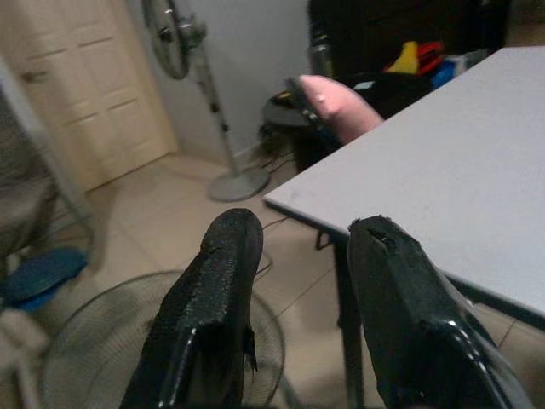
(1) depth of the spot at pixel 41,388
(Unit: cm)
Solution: 54.2 cm or so.
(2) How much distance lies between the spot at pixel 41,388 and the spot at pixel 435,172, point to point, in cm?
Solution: Roughly 66.1 cm.
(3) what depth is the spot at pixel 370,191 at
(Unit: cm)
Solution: Roughly 41.4 cm.
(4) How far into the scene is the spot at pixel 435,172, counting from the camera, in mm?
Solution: Maybe 426 mm.
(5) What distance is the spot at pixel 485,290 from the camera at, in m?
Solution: Approximately 0.267 m.
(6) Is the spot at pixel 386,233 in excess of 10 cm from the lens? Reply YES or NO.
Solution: NO
